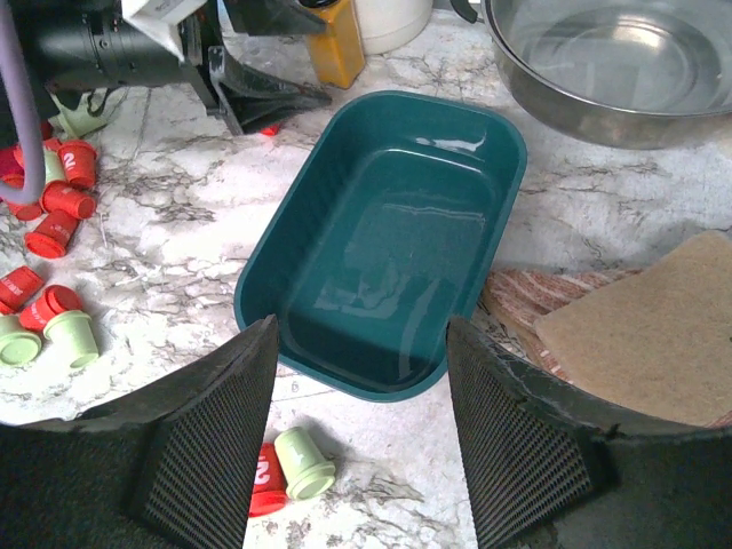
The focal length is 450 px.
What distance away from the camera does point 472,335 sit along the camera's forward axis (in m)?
0.12

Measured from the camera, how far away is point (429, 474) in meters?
0.32

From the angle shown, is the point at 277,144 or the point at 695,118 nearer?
the point at 695,118

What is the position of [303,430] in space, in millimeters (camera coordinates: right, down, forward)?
(-47, 111, 325)

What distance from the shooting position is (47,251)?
434 mm

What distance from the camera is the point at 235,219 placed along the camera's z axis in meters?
0.44

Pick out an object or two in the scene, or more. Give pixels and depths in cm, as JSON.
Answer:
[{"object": "mint capsule", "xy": [303, 461], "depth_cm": 30.4}, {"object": "storage basket", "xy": [389, 240], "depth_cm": 39.5}]

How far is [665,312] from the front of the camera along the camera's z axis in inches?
11.21

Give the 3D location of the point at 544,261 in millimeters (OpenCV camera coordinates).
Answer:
(144, -13, 367)

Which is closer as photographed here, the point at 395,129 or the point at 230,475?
the point at 230,475

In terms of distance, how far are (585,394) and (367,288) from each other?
298 millimetres

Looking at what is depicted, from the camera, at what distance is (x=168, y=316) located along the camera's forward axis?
0.41 metres

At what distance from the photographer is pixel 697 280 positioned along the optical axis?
0.960ft

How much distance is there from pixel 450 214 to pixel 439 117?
0.271 feet

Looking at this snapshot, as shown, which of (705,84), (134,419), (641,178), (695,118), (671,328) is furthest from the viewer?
(705,84)

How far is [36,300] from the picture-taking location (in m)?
0.40

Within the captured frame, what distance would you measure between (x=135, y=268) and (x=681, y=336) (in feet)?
1.48

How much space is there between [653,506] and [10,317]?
504 mm
